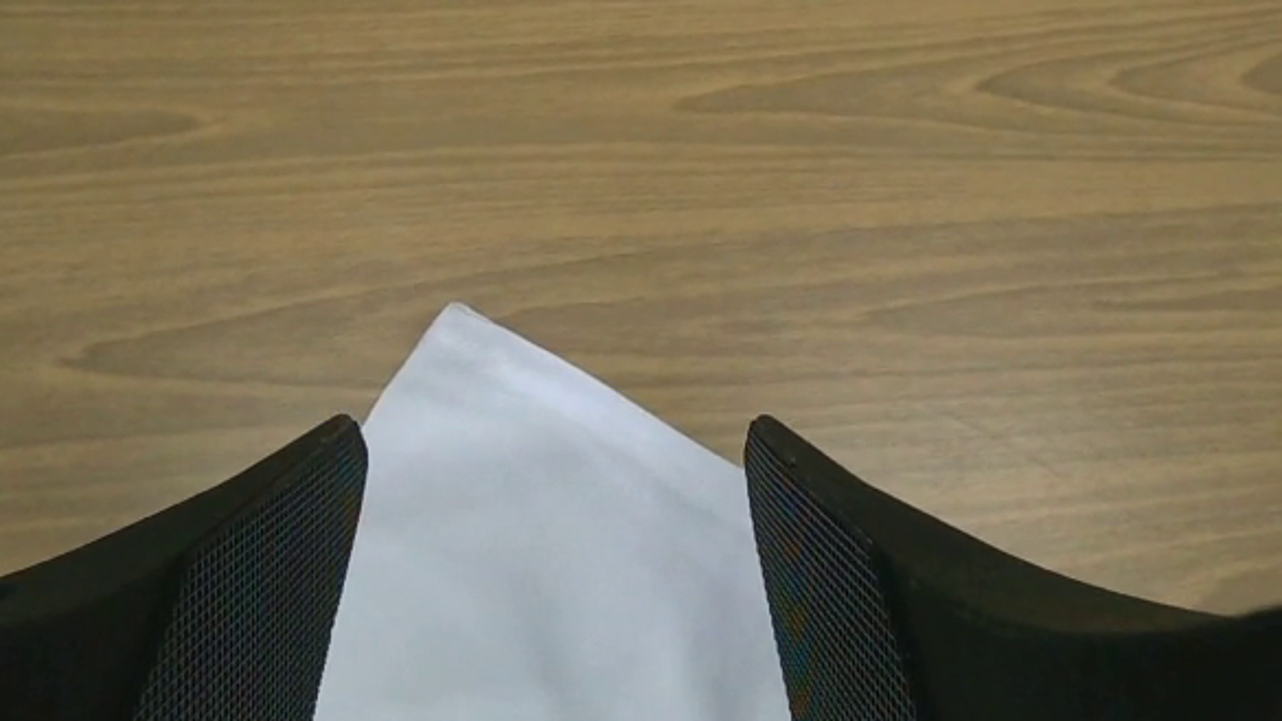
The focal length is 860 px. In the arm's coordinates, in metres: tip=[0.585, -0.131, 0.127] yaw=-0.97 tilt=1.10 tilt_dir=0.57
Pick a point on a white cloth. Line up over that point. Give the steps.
White cloth: pixel (553, 671)
Where the gripper would land: (546, 467)
Offset right in the image: about 0.003 m
Offset up in the image: about -0.056 m
Image right, in the arm's axes = (cos(yaw), sin(yaw)) = (cos(-0.97), sin(-0.97)) = (0.565, -0.825)
Image up, in the arm's axes = (-sin(yaw), cos(yaw)) = (0.825, 0.565)
Move = offset right * image right + offset up * image up = 0.003 * (0.565, -0.825) + (-0.056) * (0.825, 0.565) = (-0.045, -0.034) m
Target = tip + move = (0.585, -0.131) + (-0.045, -0.034) = (0.540, -0.165) m
Distance to move = sqrt((-0.045)^2 + (-0.034)^2) = 0.056 m
Lined up before the move (within 0.02 m)? 0.056 >= 0.02, so no
